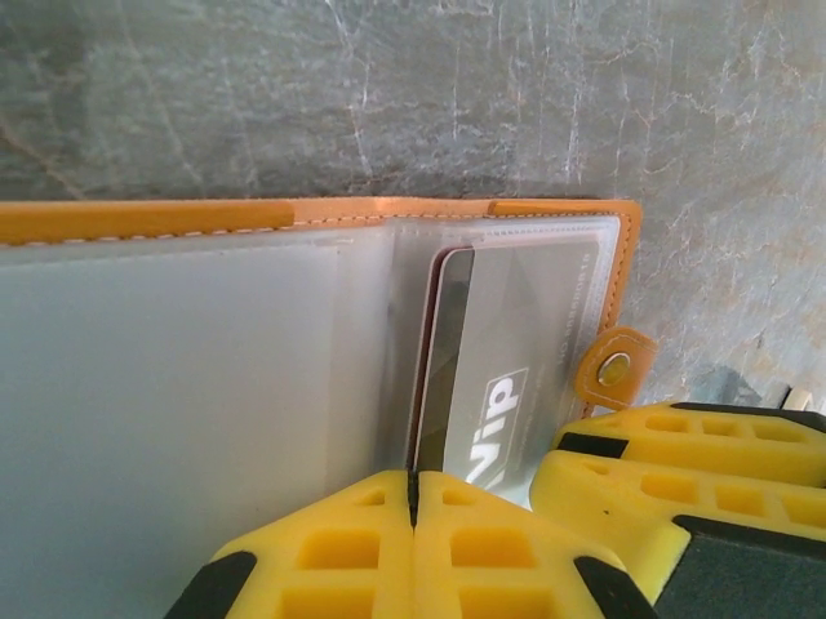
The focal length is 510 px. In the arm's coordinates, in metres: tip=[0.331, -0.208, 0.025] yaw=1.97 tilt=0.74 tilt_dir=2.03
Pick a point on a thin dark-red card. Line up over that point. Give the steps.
Thin dark-red card: pixel (436, 277)
Spot straight below the gripper: (368, 462)
Gap right in the image ≈ 0.009 m
Gap up in the image ≈ 0.040 m
Image right, in the arm's axes = (cos(yaw), sin(yaw)) = (cos(1.97), sin(1.97)) = (-0.389, 0.921)
Image up, in the arm's axes = (-sin(yaw), cos(yaw)) = (-0.921, -0.389)
Move = gap right × image right + gap up × image up = 0.009 × (-0.389, 0.921) + 0.040 × (-0.921, -0.389) = (-0.040, -0.007) m
Target = tip + move = (0.331, -0.208) + (-0.040, -0.007) = (0.291, -0.215) m
Length of the move = √((-0.040)² + (-0.007)²) = 0.041 m
Lined up before the move (within 0.02 m)? 0.041 ≥ 0.02, so no
